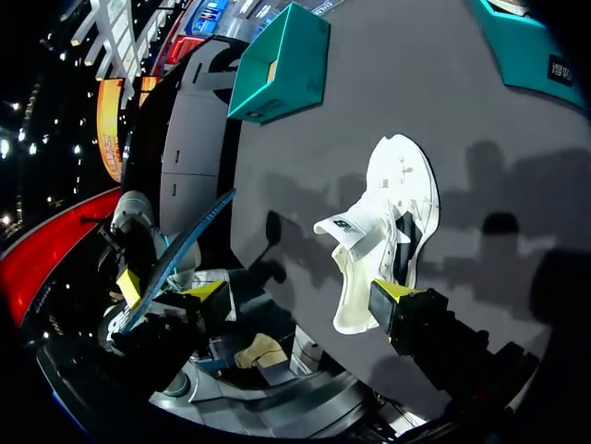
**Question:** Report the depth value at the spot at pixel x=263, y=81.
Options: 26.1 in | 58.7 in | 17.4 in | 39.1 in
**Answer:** 26.1 in

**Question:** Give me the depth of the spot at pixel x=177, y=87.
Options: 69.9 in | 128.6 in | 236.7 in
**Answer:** 69.9 in

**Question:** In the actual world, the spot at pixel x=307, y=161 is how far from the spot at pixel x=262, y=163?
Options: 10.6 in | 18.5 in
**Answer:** 10.6 in

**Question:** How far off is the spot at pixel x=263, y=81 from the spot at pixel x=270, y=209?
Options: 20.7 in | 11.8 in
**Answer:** 20.7 in

